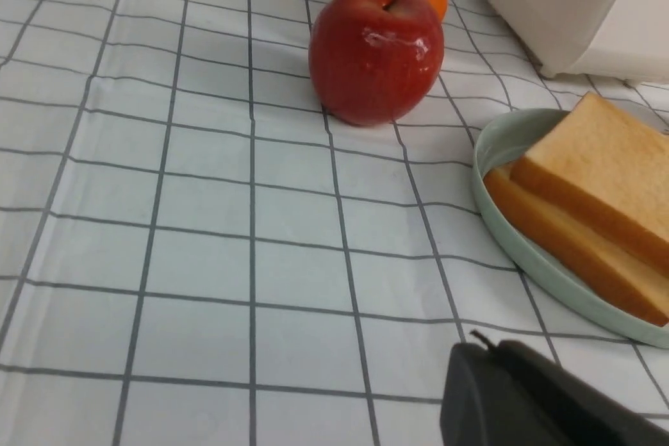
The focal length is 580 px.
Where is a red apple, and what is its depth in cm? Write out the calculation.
Position in the image: (377, 39)
Edges: (309, 62), (441, 62)
Size in the image = 441 - 309 = 132 px
True size ≈ 7.5 cm
Distance = focal length · true size / size in the image = 580 · 7.5 / 132 = 33.0 cm
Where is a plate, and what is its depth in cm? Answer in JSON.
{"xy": [519, 127], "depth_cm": 37.4}
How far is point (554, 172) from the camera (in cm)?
29.8
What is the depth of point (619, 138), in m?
0.332
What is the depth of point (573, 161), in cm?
30.8
